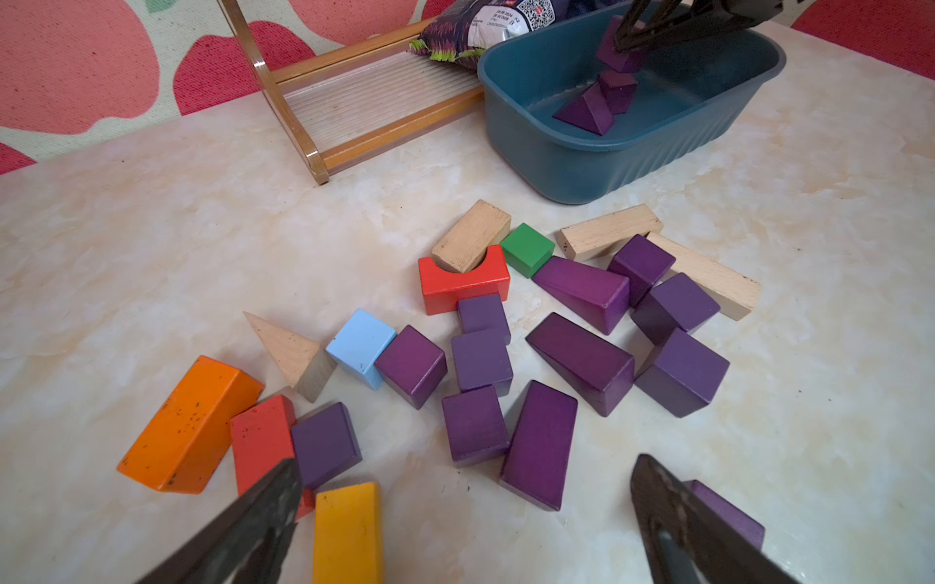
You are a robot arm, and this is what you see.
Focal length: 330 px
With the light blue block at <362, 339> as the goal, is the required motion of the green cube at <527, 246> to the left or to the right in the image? Left
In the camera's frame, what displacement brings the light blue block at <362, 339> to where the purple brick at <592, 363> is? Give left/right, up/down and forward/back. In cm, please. Right 13.3 centimeters; down 1.3 centimeters; back 0.1 centimeters
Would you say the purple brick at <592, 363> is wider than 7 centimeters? No
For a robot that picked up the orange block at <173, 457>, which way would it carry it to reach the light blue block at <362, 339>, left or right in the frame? Right
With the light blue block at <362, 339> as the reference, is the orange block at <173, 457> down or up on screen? Down
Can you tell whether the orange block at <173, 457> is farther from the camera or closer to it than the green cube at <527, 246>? Closer
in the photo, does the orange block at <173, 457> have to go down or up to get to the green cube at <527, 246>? Up
